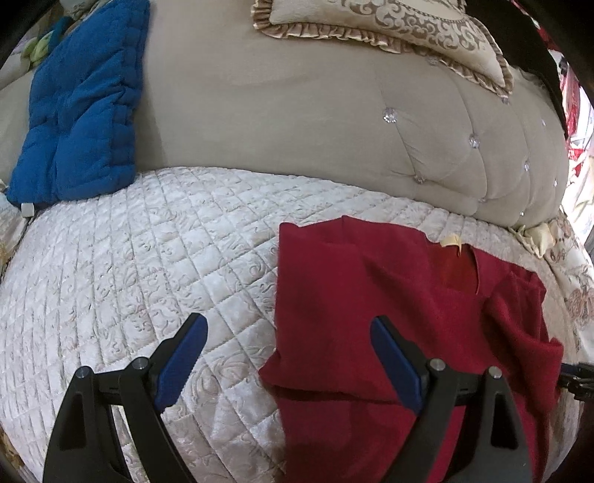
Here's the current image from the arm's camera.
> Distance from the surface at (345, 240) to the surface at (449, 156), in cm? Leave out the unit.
25.4
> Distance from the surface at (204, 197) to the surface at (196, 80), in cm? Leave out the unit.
22.1
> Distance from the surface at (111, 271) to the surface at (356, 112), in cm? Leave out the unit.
39.4
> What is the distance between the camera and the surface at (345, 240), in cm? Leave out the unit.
23.1
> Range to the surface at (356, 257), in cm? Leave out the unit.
20.8
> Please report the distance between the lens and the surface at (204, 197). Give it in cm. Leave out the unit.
30.6
